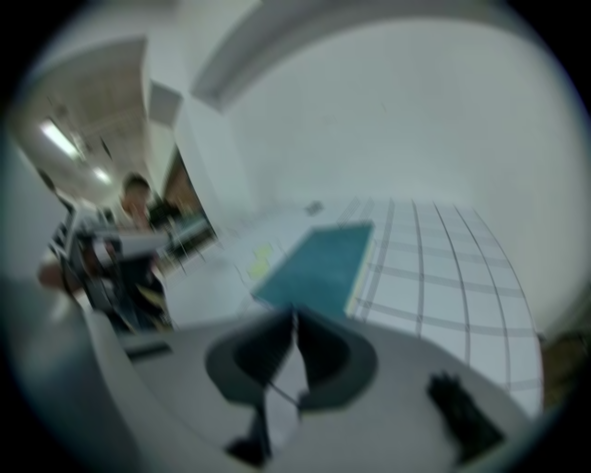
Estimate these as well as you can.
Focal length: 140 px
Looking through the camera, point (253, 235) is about 427 mm away.
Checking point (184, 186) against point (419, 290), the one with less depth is point (419, 290).
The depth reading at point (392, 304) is 155 mm.
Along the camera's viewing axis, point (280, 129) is 481 mm out.
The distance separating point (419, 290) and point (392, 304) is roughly 49 mm.
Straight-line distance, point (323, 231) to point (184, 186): 2071 mm.
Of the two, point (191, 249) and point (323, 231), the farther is point (191, 249).
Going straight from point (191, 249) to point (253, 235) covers 2423 mm.
